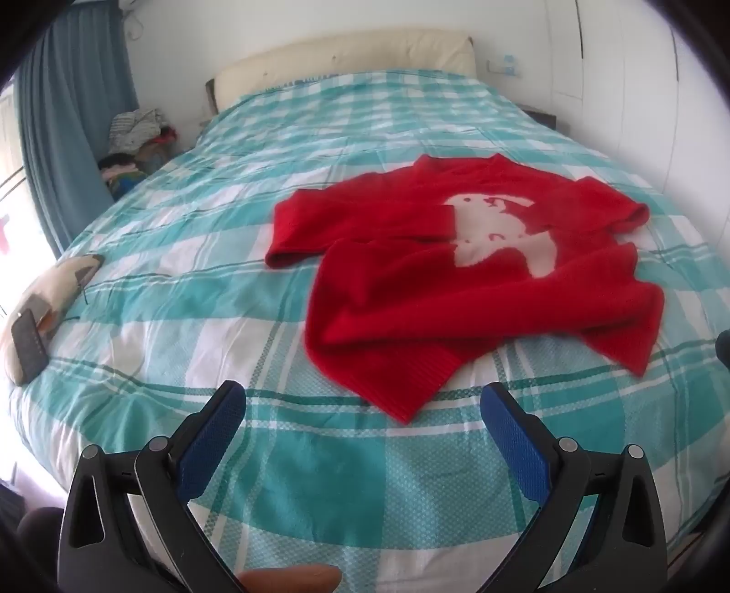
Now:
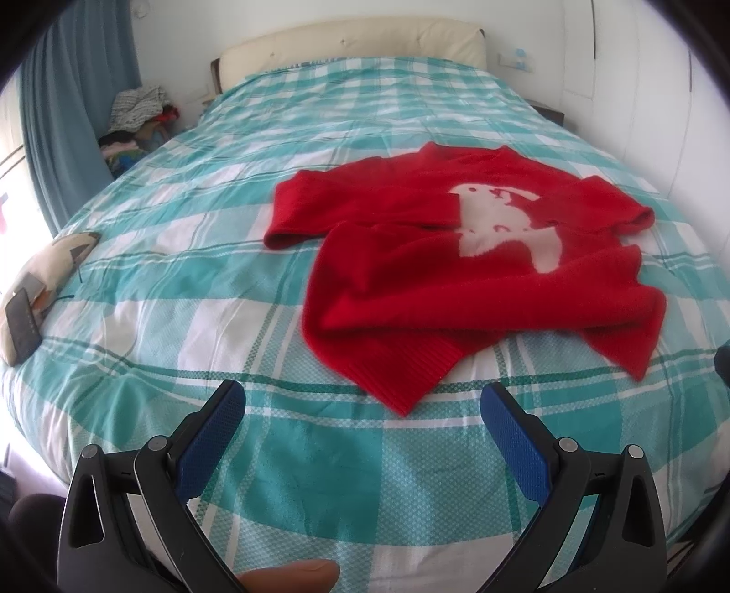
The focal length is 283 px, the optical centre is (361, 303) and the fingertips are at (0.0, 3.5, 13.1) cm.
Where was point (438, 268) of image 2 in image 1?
[434, 280]
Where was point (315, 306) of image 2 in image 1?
[316, 322]
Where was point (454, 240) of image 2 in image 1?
[449, 251]
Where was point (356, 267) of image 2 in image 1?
[354, 283]
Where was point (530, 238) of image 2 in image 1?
[525, 244]
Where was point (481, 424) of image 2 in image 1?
[482, 428]
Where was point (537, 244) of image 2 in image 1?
[532, 250]
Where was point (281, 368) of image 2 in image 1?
[285, 383]
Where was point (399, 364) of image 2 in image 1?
[400, 374]
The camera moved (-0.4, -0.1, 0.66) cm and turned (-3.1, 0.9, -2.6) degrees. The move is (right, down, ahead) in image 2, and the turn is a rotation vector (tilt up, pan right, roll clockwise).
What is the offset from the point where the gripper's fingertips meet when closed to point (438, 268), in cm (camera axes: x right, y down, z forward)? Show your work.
Same point in image 1: (434, 280)
Lens distortion: small
Corrected for the turn = (434, 280) rotated by (3.1, -0.9, 2.6) degrees = (431, 268)
Parallax in x = 431 - 438 = -7 px, too small to triangulate
Depth by eye ≈ 22.0 cm
Right of the camera ≈ 6.2 cm
Down from the camera ≈ -2.8 cm
From the fingertips = (right, down, depth) - fingertips = (6.2, -2.8, 22.0) - (0.0, 3.5, 13.1) = (6.2, -6.3, 8.9) cm
Would closing now pinch that exact spot? no
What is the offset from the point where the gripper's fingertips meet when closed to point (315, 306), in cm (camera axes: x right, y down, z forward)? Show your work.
Same point in image 1: (316, 322)
Lens distortion: small
Corrected for the turn = (316, 322) rotated by (3.1, -0.9, 2.6) degrees = (311, 305)
Parallax in x = 311 - 315 = -4 px, too small to triangulate
Depth by eye ≈ 20.9 cm
Right of the camera = (x - centre x) × depth / focal length = (315 - 361) × 20.9 / 283 = -3.4 cm
Down from the camera = (y - centre y) × depth / focal length = (306 - 303) × 20.9 / 283 = 0.2 cm
From the fingertips = (right, down, depth) - fingertips = (-3.4, 0.2, 20.9) - (0.0, 3.5, 13.1) = (-3.4, -3.3, 7.8) cm
Would closing now pinch that exact spot? no
